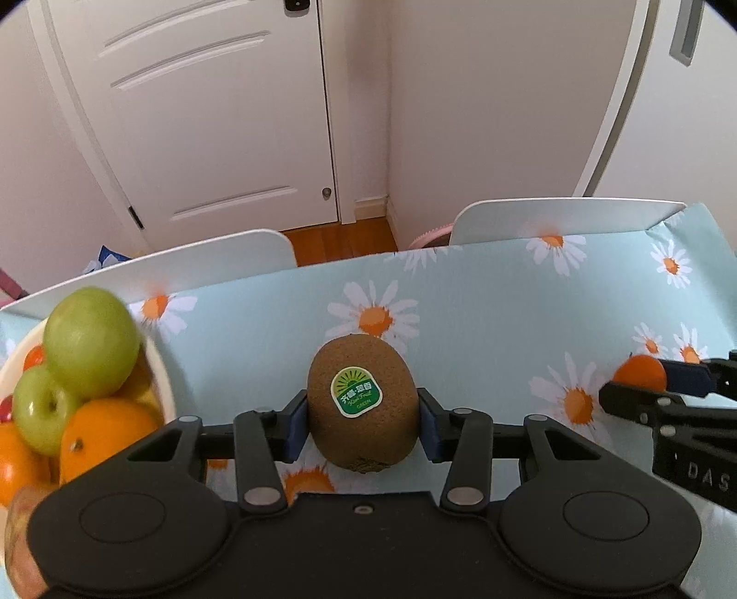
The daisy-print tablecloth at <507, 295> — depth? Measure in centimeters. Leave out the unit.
20.8
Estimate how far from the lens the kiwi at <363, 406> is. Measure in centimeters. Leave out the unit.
12.5
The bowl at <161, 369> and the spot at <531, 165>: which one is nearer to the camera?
bowl at <161, 369>
